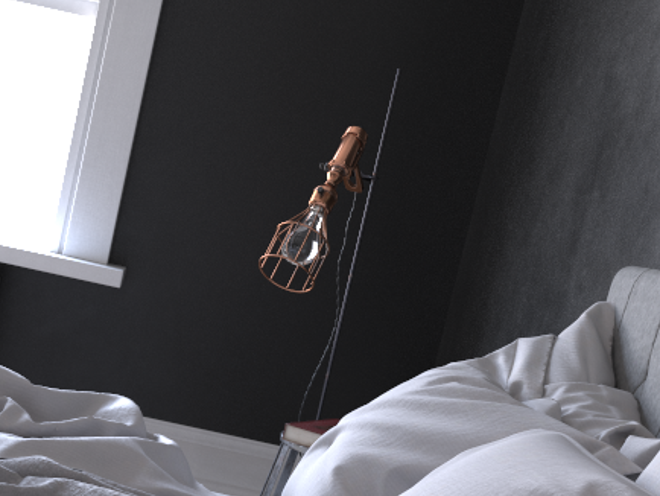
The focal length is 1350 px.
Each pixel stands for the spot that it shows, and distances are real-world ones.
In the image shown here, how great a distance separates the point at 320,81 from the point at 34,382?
1673 millimetres

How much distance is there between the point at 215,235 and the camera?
5468 millimetres

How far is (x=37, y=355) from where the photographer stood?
5.40m

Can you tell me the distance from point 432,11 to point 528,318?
1.63m

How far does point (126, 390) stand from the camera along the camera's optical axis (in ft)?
17.9

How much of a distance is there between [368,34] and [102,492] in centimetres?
364

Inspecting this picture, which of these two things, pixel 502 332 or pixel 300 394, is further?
pixel 300 394

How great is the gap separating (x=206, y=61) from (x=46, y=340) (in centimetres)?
129

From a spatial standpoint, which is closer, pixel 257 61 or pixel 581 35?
pixel 581 35

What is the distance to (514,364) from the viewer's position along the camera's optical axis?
116 inches

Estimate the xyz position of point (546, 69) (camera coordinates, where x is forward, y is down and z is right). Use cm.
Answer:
(496, -62, 75)

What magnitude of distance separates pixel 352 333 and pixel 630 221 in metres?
2.03

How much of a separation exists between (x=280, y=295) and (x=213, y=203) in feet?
1.52

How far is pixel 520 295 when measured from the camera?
4.56 m

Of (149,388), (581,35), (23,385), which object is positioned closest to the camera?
(23,385)

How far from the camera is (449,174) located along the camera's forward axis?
5567 mm

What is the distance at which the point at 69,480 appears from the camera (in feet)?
7.17

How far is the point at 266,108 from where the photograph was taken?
5.47 metres

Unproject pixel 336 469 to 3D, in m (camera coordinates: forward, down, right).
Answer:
(2.56, 0.42, 0.01)

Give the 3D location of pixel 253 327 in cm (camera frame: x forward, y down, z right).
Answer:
(550, 32, -31)

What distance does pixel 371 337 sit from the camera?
5555 mm

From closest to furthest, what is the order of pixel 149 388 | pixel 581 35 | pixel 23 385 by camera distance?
1. pixel 23 385
2. pixel 581 35
3. pixel 149 388
